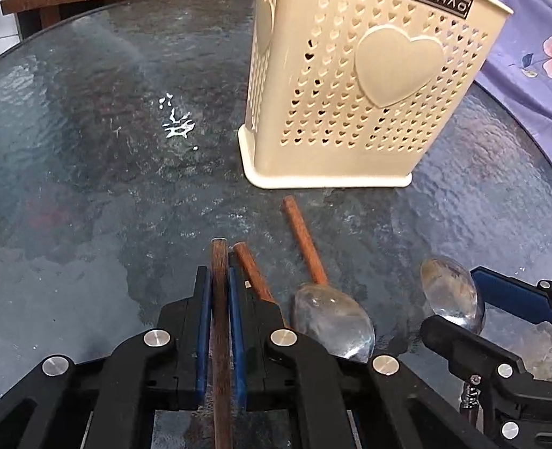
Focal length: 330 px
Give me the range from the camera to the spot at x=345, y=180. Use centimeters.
22.7 centimeters or so.

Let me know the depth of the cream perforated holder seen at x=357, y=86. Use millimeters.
Looks like 159 millimeters.

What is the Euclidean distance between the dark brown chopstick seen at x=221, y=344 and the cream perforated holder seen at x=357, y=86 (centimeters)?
Somewhere around 13.9 centimeters.

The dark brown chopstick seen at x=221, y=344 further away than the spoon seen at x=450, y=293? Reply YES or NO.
NO

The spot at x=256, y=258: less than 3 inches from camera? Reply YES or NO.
NO

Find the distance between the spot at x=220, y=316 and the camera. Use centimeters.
I'd estimate 12.3 centimeters.

